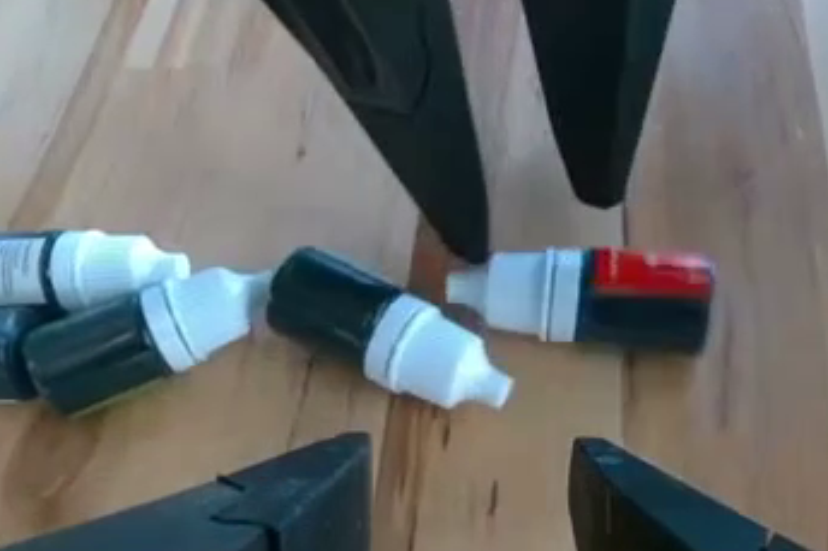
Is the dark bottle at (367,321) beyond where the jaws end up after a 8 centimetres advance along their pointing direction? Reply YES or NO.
NO
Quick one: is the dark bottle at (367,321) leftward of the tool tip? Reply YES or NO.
YES
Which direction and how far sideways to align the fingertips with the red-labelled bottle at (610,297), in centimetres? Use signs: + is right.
+2.8
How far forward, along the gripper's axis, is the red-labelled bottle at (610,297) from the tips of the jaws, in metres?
0.045
